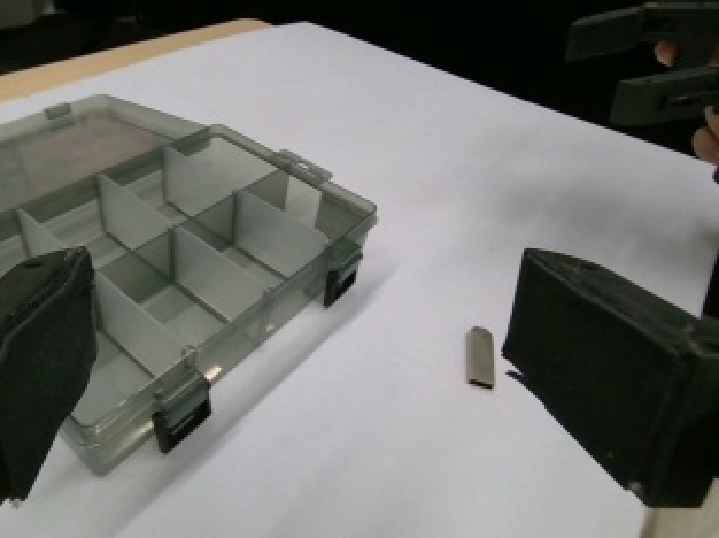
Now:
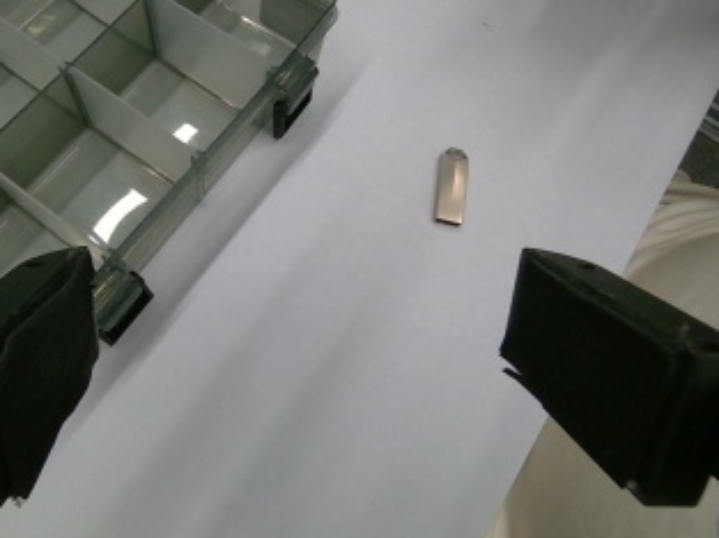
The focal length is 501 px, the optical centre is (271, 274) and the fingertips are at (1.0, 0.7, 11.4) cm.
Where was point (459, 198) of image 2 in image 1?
[488, 365]
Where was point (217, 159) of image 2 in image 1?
[281, 305]
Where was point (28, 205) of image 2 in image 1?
[117, 329]
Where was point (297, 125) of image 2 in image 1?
[343, 299]
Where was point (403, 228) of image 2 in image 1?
[440, 385]
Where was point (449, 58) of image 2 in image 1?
[467, 266]
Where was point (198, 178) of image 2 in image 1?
[265, 314]
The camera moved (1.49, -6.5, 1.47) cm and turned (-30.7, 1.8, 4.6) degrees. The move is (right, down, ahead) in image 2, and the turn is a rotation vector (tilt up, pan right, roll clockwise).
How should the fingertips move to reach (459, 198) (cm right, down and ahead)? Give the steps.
In image 1: (488, 365)
Lens distortion: small
Without the rotation = (488, 365) rotated by (30.7, -1.8, -4.6) degrees = (477, 70)
Parallax in y = 70 − 198 = -128 px
Pixels from centre = 70 − 274 = -204 px
Depth = (focal length × move down − pixels from centre × move ahead) ÷ parallax = (501 × (-6.5) − (-204) × 1.47) ÷ (-128) = (-3256.5 − (-299.88)) ÷ (-128) = -2956.62 ÷ (-128) = 23.1 cm
Right of the camera = (x − centre x) × depth ÷ focal length = (459 − 271) × 23.1 ÷ 501 = 8.7 cm
Down from the camera = (y − centre y) × depth ÷ focal length = (198 − 274) × 23.1 ÷ 501 = -3.5 cm
From the fingertips = (right, down, depth) − fingertips = (8.7, -3.5, 23.1) − (1.0, 0.7, 11.4) = (7.7, -4.2, 11.7) cm
Between the fingers? no
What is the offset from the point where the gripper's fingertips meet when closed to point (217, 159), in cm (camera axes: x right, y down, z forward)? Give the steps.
In image 1: (281, 305)
Lens distortion: small
Without the rotation = (281, 305) rotated by (30.7, -1.8, -4.6) degrees = (256, 17)
Parallax in y = 17 − 159 = -142 px
Pixels from centre = 17 − 274 = -257 px
Depth = (focal length × move down − pixels from centre × move ahead) ÷ parallax = (501 × (-6.5) − (-257) × 1.47) ÷ (-142) = (-3256.5 − (-377.79)) ÷ (-142) = -2878.71 ÷ (-142) = 20.3 cm
Right of the camera = (x − centre x) × depth ÷ focal length = (217 − 271) × 20.3 ÷ 501 = -2.2 cm
Down from the camera = (y − centre y) × depth ÷ focal length = (159 − 274) × 20.3 ÷ 501 = -4.7 cm
From the fingertips = (right, down, depth) − fingertips = (-2.2, -4.7, 20.3) − (1.0, 0.7, 11.4) = (-3.2, -5.4, 8.9) cm
Between the fingers? no
